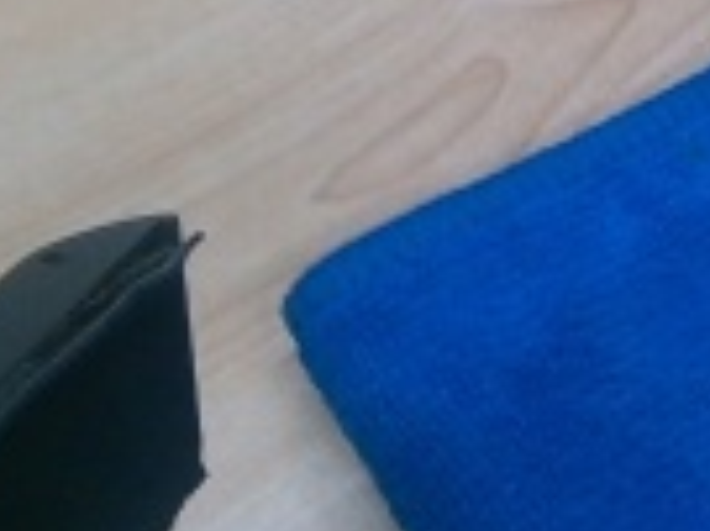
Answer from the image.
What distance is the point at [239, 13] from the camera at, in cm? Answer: 18.9 cm
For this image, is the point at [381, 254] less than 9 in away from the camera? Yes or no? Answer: yes
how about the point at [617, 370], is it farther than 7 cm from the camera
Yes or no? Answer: yes
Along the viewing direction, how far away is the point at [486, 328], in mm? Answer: 153 mm
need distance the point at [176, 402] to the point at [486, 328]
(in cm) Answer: 6.7 cm
